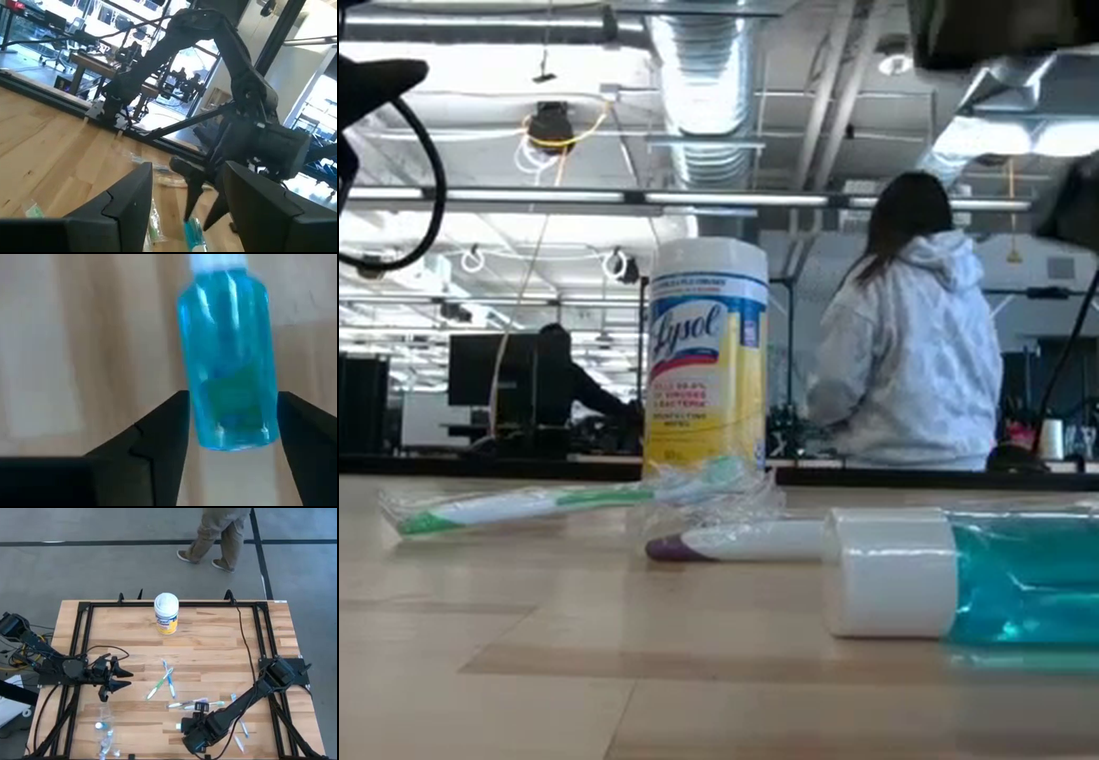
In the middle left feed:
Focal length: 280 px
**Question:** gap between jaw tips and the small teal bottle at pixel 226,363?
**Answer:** 1.7 cm

